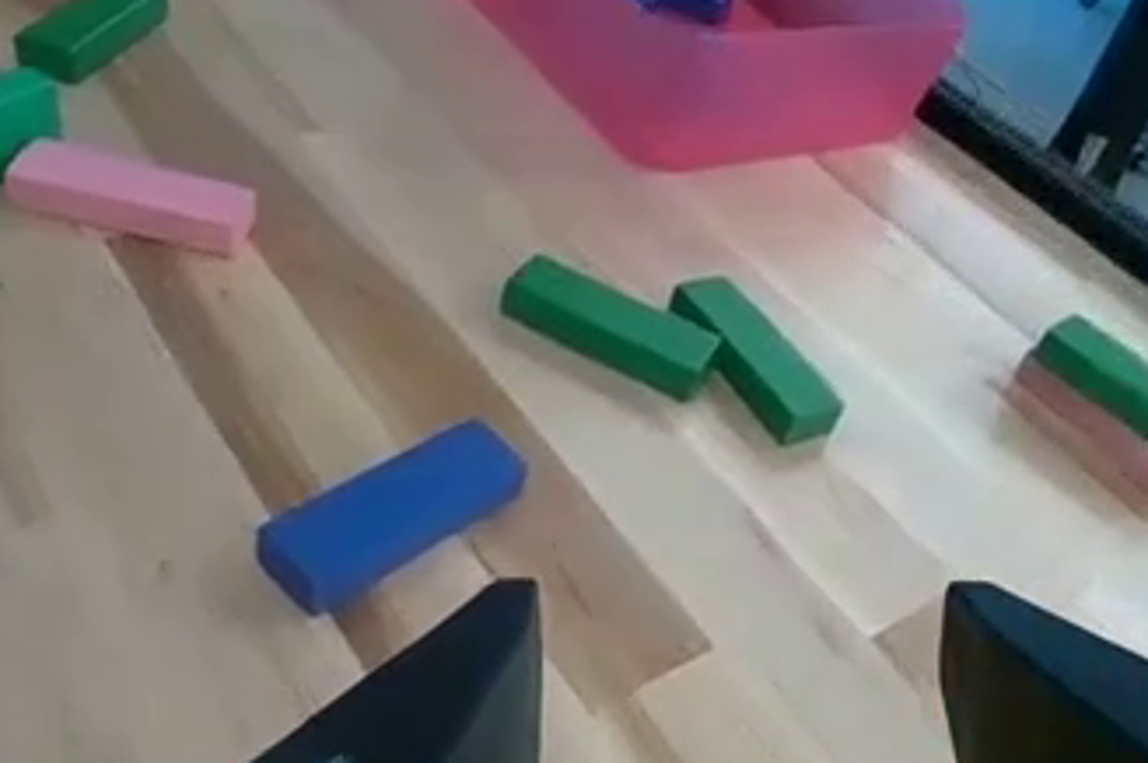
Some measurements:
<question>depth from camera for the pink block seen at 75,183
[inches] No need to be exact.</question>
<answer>15in</answer>
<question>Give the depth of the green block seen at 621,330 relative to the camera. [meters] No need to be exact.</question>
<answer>0.39m</answer>
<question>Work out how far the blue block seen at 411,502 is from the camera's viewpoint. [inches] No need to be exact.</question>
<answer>12in</answer>
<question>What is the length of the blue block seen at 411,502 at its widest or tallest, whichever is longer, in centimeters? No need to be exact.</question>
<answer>7cm</answer>
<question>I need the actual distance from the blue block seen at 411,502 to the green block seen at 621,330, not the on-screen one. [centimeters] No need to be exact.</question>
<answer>11cm</answer>
